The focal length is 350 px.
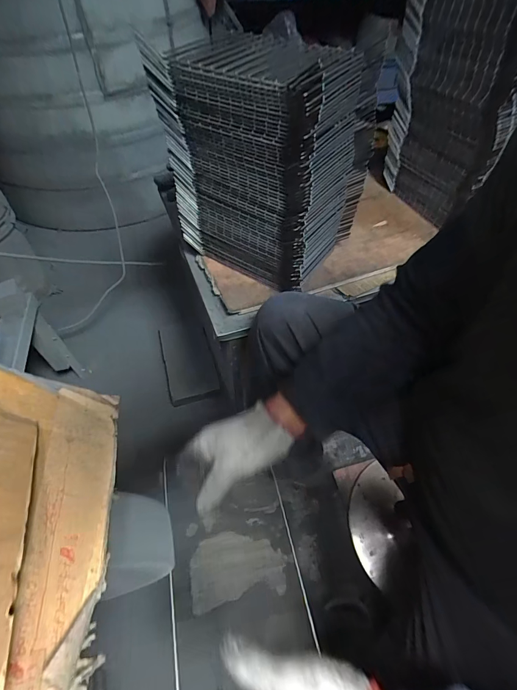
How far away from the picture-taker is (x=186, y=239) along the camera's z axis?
740mm

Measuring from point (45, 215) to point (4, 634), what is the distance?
5.673 feet

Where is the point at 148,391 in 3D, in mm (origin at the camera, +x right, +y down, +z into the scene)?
(-364, 152, 1150)

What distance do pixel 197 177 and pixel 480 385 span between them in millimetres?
554

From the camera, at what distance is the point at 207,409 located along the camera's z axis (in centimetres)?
114.5

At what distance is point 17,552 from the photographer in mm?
176

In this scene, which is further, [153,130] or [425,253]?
[153,130]

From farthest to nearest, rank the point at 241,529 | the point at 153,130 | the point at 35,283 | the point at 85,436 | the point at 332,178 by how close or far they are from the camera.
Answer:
1. the point at 153,130
2. the point at 35,283
3. the point at 241,529
4. the point at 332,178
5. the point at 85,436

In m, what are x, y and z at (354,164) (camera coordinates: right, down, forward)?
(0.182, -0.341, 0.657)

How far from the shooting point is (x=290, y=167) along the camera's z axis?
0.506 m

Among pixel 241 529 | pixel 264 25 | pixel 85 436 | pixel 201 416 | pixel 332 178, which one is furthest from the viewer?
pixel 264 25

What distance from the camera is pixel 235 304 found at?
0.679 meters

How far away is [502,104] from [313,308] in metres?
0.531

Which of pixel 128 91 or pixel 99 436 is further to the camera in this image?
pixel 128 91

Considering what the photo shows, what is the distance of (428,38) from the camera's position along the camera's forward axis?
72.9 centimetres

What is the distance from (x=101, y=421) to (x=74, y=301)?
1.318 metres

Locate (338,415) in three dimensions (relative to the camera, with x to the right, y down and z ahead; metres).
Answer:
(0.108, 0.095, 0.468)

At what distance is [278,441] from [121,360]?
877 mm

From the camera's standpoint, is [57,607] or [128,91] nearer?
[57,607]

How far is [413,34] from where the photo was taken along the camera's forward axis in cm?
76.2

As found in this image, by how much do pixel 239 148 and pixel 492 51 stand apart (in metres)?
0.528

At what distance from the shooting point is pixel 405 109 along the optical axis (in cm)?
83.3

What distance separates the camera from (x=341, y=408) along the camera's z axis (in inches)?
17.88
